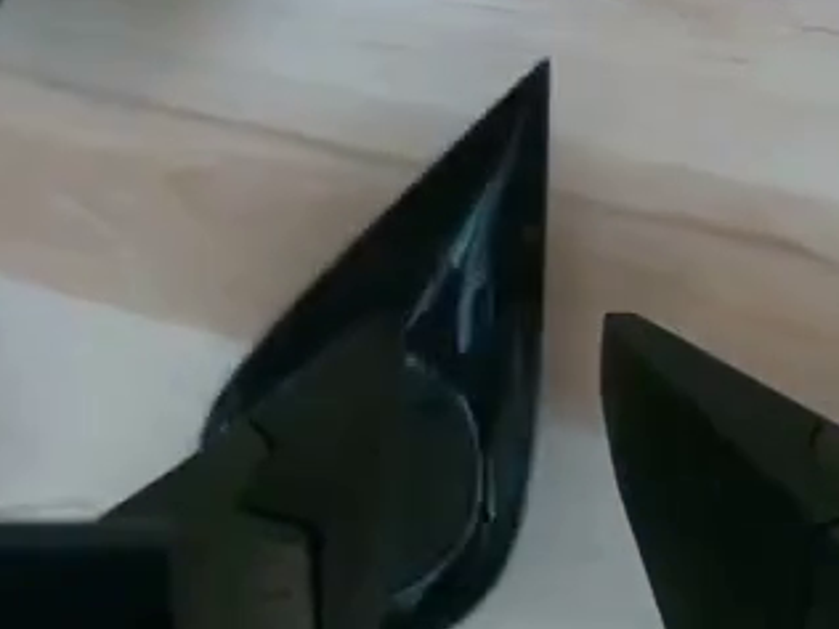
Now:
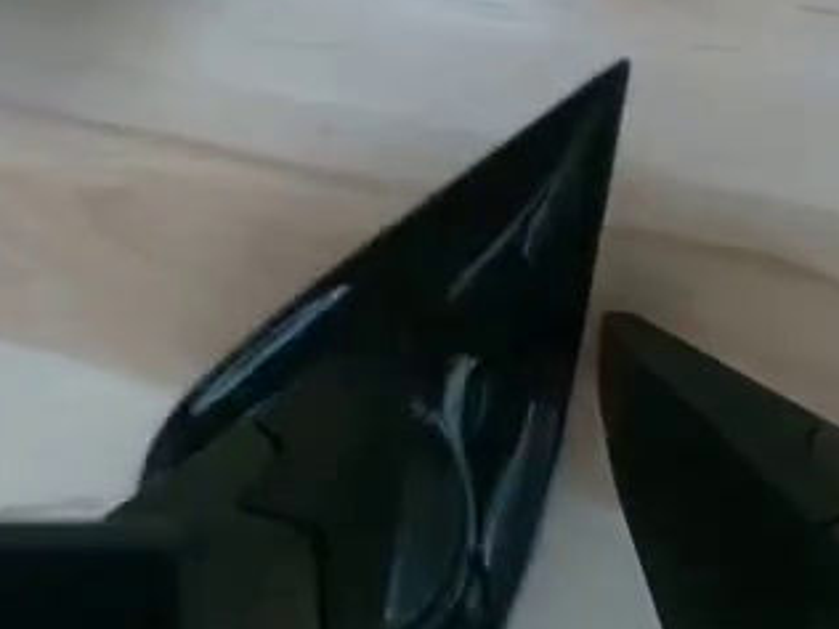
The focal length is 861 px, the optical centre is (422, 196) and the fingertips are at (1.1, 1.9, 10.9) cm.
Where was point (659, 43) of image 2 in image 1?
[677, 54]
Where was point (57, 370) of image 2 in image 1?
[137, 328]
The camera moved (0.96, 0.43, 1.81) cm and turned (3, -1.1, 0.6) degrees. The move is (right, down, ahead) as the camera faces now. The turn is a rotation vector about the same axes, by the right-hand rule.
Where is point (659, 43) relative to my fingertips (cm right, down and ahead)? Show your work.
Match in image 1: (677, 54)
Lens distortion: small
Without the rotation = (677, 54) rotated by (-3, 1.1, -0.6) degrees = (692, 97)
Shift in y = 97 - 43 = 54 px
Pixels from centre = 97 - 196 = -99 px
Depth = (focal length · move down - pixels from centre · move ahead) / shift = (861 · 0.43 - (-99) · 1.81) / 54 = (370.23 - (-179.19)) / 54 = 549.42 / 54 = 10.2 cm
Right of the camera = (x - centre x) · depth / focal length = (659 - 422) · 10.2 / 861 = 2.8 cm
Down from the camera = (y - centre y) · depth / focal length = (43 - 196) · 10.2 / 861 = -1.8 cm
Offset = (right, down, depth) - fingertips = (2.8, -1.8, 10.2) - (1.1, 1.9, 10.9) = (1.7, -3.7, -0.7) cm
Between the fingers? no
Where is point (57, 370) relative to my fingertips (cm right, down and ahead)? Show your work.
Match in image 1: (137, 328)
Lens distortion: small
Without the rotation = (137, 328) rotated by (-3, 1.1, -0.6) degrees = (154, 377)
Shift in x = 154 - 57 = 97 px
Pixels from centre = 154 - 422 = -268 px
Depth = (focal length · move right - pixels from centre · move ahead) / shift = (861 · 0.96 - (-268) · 1.81) / 97 = (826.56 - (-485.08)) / 97 = 1311.64 / 97 = 13.5 cm
Right of the camera = (x - centre x) · depth / focal length = (57 - 422) · 13.5 / 861 = -5.7 cm
Down from the camera = (y - centre y) · depth / focal length = (370 - 196) · 13.5 / 861 = 2.7 cm
Offset = (right, down, depth) - fingertips = (-5.7, 2.7, 13.5) - (1.1, 1.9, 10.9) = (-6.8, 0.8, 2.6) cm
Between the fingers? no
